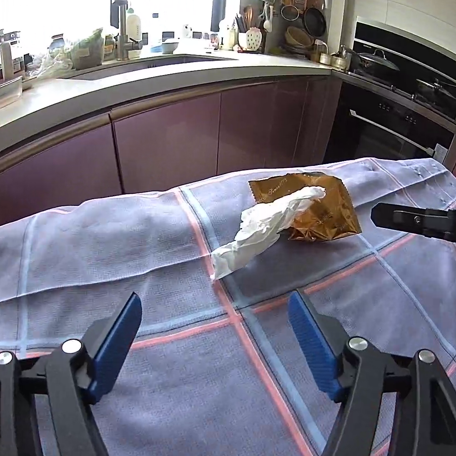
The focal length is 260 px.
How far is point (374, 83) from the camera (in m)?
1.116
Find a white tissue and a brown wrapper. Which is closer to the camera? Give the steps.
White tissue: at (265, 220), depth ≈ 19.8 cm
Brown wrapper: at (329, 218), depth ≈ 24.3 cm
Comparison: 19.8 < 24.3
Closer to the camera: white tissue
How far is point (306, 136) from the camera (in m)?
1.373
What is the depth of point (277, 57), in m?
1.279
